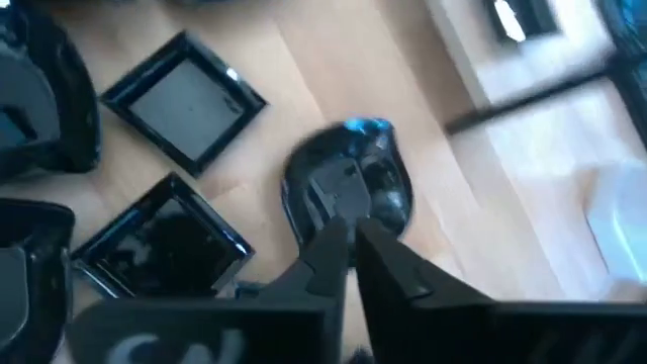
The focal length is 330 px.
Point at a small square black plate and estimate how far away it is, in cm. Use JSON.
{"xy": [183, 97], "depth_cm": 18.7}
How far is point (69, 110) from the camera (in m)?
0.15
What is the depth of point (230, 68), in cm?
21.2
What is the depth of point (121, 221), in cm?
16.3
